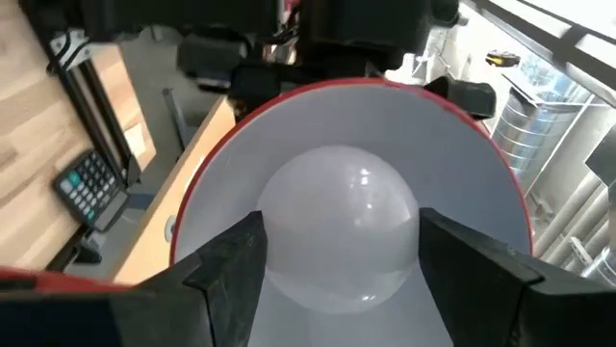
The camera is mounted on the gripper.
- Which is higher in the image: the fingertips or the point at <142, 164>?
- The point at <142, 164> is higher in the image.
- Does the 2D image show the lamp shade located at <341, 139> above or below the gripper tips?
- The lamp shade located at <341, 139> appears above the gripper tips in the 2D image.
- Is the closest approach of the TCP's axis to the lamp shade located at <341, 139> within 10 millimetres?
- nope
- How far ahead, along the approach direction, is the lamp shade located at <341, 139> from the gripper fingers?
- The fingertips would come level with the lamp shade located at <341, 139> after a forward move of 0.7 centimetres.
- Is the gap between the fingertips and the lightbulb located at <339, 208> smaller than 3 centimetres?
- yep
